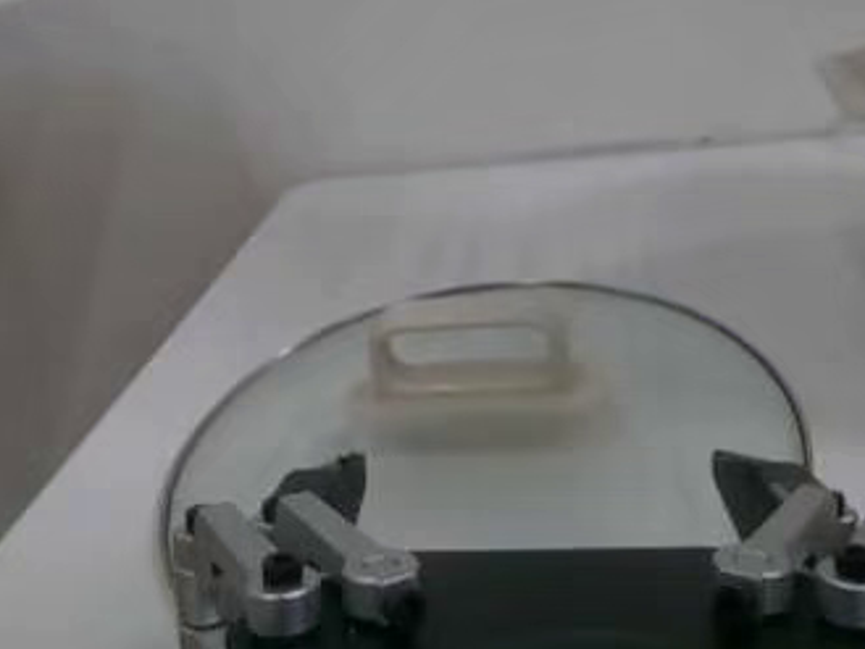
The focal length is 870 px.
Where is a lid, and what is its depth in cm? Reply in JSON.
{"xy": [537, 405], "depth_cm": 37.8}
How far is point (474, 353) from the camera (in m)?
0.387
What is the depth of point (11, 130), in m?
0.778
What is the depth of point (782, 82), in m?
0.693
